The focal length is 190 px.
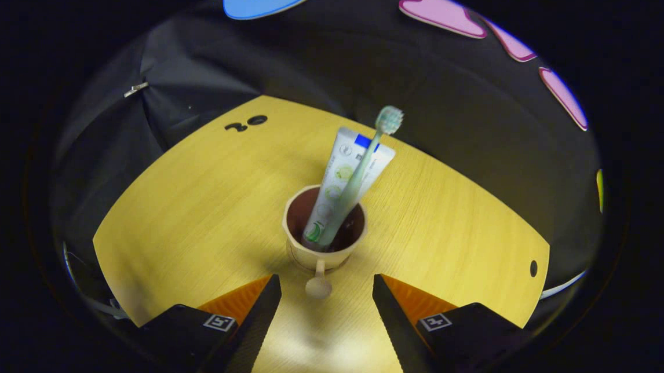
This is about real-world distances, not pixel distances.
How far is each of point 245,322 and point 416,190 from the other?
34.7 centimetres

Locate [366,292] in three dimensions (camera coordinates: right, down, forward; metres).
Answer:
(0.049, 0.163, 0.214)

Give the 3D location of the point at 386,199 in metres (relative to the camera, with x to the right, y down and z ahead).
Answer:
(0.096, 0.025, 0.315)

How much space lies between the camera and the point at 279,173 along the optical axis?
334 mm

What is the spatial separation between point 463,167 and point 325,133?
0.33 meters

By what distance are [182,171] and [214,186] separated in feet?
0.40

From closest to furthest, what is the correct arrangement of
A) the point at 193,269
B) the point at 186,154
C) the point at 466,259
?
the point at 193,269 → the point at 466,259 → the point at 186,154

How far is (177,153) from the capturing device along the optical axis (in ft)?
1.18

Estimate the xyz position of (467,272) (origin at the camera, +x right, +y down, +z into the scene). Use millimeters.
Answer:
(241, 165, 228)

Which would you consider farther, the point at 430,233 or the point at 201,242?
the point at 430,233

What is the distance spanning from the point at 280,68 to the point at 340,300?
56.2cm

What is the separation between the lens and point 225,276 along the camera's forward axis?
208mm

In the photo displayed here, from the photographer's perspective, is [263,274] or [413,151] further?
[413,151]

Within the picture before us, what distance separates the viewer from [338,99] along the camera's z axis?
1.326ft

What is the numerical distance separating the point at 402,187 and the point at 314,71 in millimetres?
343

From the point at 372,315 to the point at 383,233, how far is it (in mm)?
145

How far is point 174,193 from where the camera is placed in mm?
286

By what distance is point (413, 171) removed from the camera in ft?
1.20

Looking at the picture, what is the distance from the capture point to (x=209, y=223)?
0.26m

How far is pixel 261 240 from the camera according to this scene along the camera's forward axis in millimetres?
251

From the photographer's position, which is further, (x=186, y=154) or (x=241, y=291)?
(x=186, y=154)

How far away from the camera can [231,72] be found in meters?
0.43

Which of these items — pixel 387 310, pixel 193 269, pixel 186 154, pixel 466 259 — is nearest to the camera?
pixel 387 310
